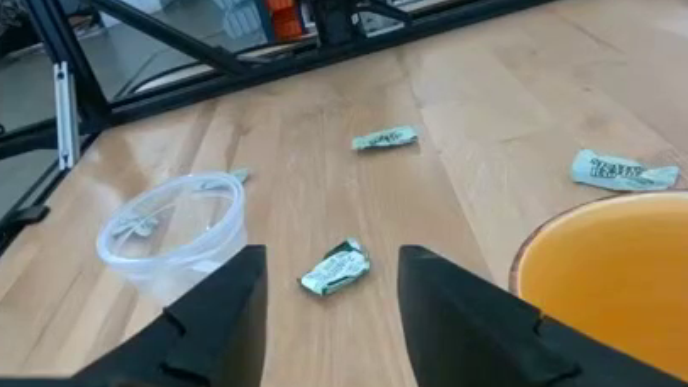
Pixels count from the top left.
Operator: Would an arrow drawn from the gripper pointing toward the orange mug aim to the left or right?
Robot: Right.
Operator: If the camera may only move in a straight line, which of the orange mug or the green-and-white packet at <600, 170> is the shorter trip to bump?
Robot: The orange mug.
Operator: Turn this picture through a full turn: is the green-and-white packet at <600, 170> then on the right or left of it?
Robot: Right.
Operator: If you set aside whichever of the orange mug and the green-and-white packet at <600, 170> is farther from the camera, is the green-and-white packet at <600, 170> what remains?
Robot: No.
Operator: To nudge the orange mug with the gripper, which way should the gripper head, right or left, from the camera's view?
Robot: Right.
